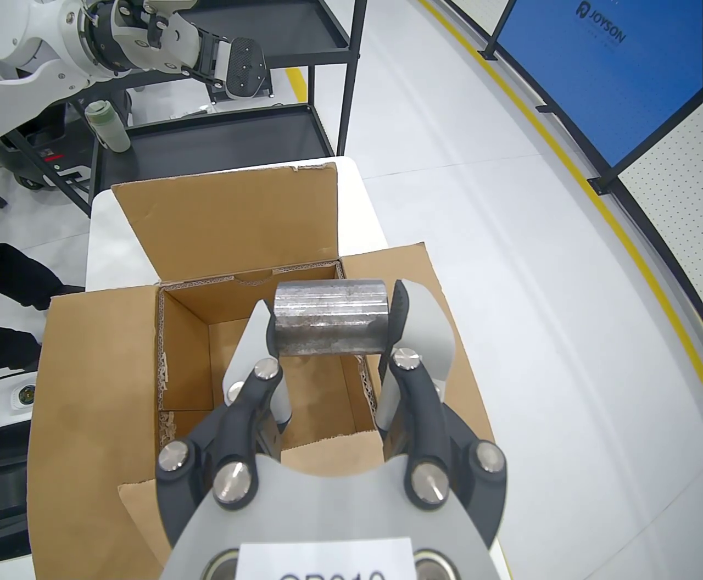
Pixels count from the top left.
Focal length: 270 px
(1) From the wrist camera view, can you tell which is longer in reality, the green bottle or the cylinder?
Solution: The green bottle
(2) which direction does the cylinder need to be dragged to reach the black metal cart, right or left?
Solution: Left
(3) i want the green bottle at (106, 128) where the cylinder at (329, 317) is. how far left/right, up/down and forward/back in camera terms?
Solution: Right by 28.5 inches; down by 20.8 inches; back by 25.5 inches
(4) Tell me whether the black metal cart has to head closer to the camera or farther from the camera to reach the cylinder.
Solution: Closer
